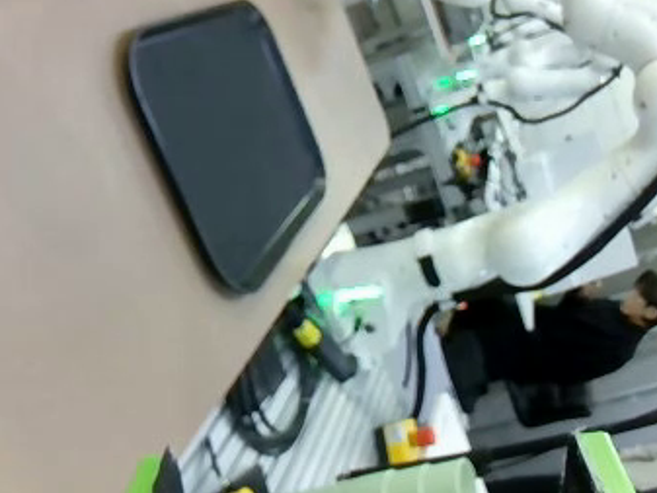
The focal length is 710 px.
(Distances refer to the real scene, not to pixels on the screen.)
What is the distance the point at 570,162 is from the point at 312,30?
1.792 meters

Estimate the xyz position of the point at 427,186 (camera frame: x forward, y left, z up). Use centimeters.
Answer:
(309.3, -43.7, 26.3)

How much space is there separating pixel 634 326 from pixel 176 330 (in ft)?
9.156

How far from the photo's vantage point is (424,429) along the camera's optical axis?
4.058 ft

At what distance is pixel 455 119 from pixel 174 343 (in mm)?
2200

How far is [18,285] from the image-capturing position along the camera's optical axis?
16.19 inches

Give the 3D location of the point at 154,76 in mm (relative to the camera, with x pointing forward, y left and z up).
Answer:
(607, 154, 150)

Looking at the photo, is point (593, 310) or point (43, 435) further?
point (593, 310)

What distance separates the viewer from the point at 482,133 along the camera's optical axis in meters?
3.024

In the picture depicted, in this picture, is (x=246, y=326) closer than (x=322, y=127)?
Yes

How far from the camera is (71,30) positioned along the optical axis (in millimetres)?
512

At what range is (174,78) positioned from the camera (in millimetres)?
638

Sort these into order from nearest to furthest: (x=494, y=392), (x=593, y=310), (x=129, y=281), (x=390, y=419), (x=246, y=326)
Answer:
1. (x=129, y=281)
2. (x=246, y=326)
3. (x=390, y=419)
4. (x=593, y=310)
5. (x=494, y=392)

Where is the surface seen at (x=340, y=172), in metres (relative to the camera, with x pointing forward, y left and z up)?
(0.985, -0.016, 0.103)

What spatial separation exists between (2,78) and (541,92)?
2228 mm

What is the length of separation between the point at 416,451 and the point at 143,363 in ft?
2.712

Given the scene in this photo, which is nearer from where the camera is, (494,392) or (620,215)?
(620,215)

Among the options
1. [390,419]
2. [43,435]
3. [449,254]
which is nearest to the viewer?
[43,435]

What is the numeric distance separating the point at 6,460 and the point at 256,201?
0.416m

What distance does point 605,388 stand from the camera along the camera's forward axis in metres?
4.166

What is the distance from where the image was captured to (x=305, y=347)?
1042 mm

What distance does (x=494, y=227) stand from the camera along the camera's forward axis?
43.44 inches

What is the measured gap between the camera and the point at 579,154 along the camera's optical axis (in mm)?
2557
